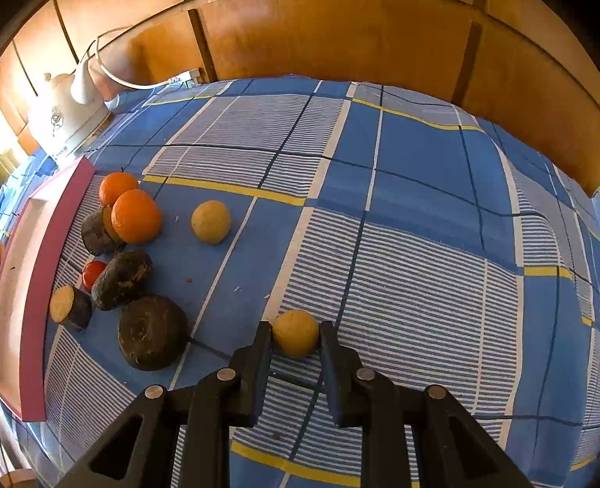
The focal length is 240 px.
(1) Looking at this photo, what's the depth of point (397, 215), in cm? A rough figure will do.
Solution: Around 16 cm.
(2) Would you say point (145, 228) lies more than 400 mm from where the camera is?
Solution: no
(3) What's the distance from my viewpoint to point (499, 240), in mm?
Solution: It's 141 mm away.
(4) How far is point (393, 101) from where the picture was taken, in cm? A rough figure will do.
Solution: Point (393, 101) sits about 23 cm away.
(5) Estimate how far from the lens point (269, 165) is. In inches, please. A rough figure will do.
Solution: Depth: 7 in.
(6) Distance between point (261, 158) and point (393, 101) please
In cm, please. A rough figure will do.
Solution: Approximately 18 cm.
